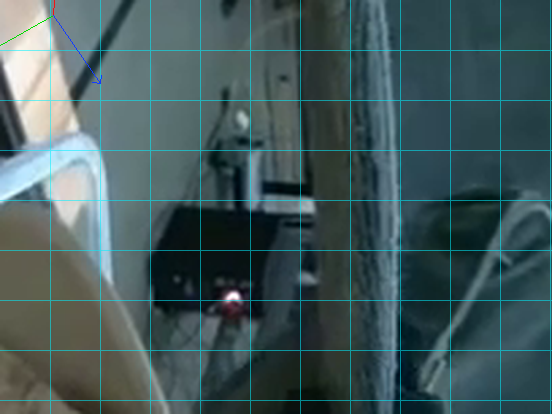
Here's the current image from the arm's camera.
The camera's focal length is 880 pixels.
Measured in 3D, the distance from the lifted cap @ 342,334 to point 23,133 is fifty-seven centimetres.
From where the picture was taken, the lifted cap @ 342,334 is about nine centimetres away.
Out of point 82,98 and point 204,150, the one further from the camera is point 204,150.
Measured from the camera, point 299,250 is four hundred seven centimetres away.
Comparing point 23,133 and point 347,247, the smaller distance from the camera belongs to point 347,247.
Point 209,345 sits four hundred thirteen centimetres from the camera.
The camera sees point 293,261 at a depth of four hundred two centimetres.
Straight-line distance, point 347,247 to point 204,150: four hundred forty-four centimetres.
